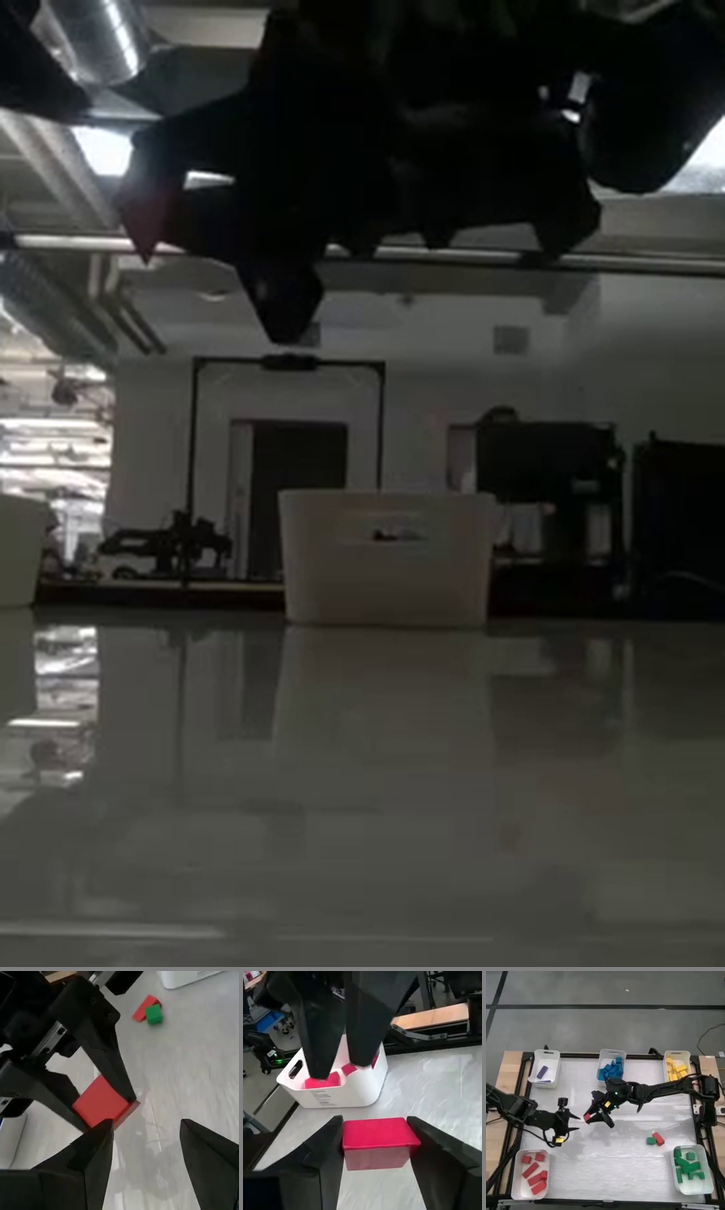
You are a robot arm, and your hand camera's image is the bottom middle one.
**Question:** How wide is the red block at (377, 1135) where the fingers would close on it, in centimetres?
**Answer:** Around 3.1 centimetres across.

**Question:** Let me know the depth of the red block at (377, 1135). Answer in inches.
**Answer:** It's roughly 3.5 inches from the lens.

